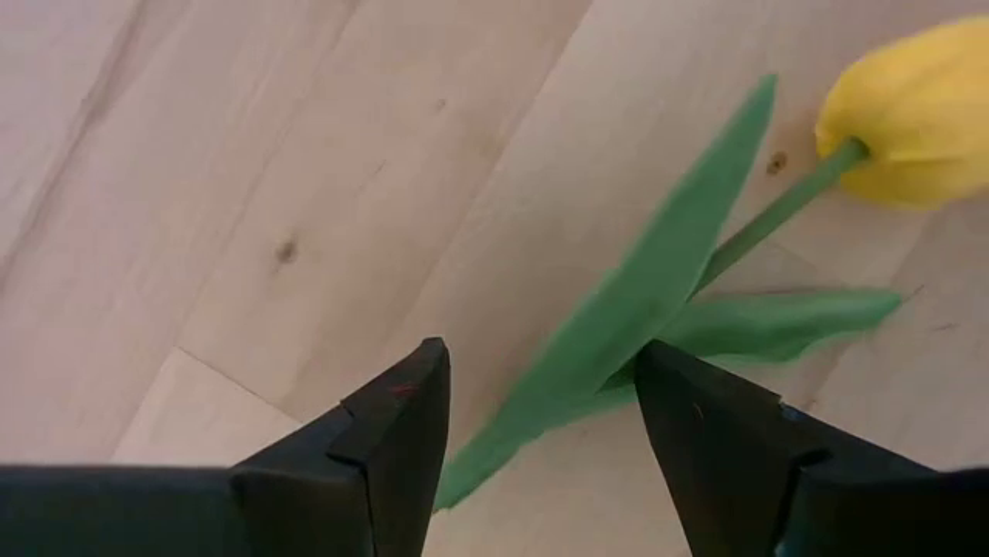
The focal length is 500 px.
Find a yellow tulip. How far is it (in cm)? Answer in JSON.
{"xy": [907, 99], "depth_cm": 8.3}
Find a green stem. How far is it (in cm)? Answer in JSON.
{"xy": [850, 153], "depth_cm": 9.3}
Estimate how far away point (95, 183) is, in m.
0.12
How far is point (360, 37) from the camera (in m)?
0.12
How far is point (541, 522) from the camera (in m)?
0.12
